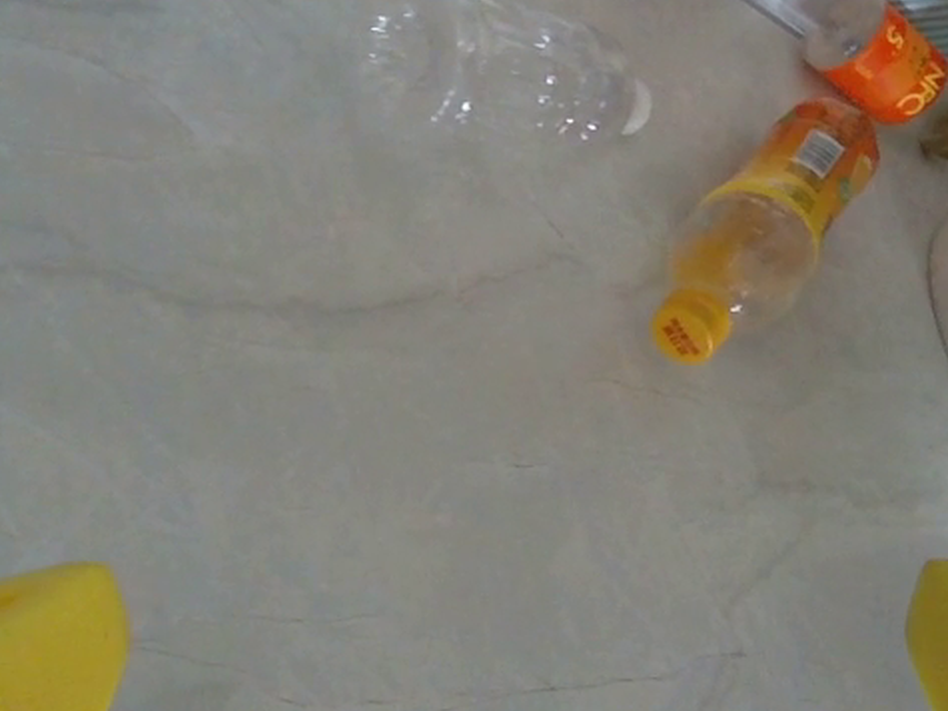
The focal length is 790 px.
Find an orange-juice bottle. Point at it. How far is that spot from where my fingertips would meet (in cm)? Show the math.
Where the fingertips would meet: pixel (516, 604), depth ≈ 9.3 cm
Orange-juice bottle: pixel (745, 254), depth ≈ 36.6 cm
Ahead = object depth − fingertip depth = 36.6 − 9.3 = 27.3 cm
Right of the fingertips ≈ 10.9 cm
Down from the fingertips ≈ -6.0 cm
Straight-line distance = √(ahead² + right² + down²) = √(27.3² + 10.9² + (-6.0)²) = 30.0 cm
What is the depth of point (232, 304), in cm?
27.1
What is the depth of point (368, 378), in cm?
28.7
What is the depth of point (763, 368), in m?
0.40
